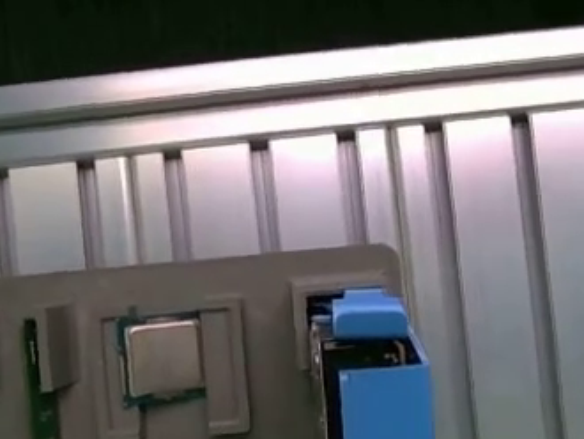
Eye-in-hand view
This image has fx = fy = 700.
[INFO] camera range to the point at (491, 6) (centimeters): 116.0
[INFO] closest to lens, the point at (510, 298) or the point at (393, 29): point at (510, 298)
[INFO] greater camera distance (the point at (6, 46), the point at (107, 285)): point at (6, 46)
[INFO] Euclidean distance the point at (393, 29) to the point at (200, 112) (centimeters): 90.4
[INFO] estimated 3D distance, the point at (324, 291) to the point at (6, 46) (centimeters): 105.7
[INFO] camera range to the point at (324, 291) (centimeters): 29.8
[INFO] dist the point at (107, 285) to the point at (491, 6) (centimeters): 101.7
